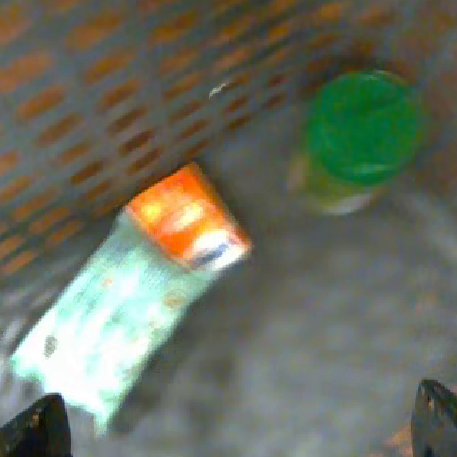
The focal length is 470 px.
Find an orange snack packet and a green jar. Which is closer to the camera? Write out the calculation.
Orange snack packet: pixel (179, 213), depth ≈ 32.2 cm
Green jar: pixel (363, 135), depth ≈ 27.1 cm
Compare the depths: 27.1 < 32.2
Closer: green jar
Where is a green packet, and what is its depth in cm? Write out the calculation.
Pixel: (89, 346)
Endpoints: (68, 286), (156, 350)
Apparent size = sqrt((156 - 68)^2 + (350 - 286)^2) = 109 px
Actual size ≈ 7.1 cm
Distance = focal length * actual size / apparent size = 470 * 7.1 / 109 = 30.6 cm
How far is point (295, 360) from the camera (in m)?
0.33
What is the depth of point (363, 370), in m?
0.33
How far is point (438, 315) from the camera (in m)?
0.34
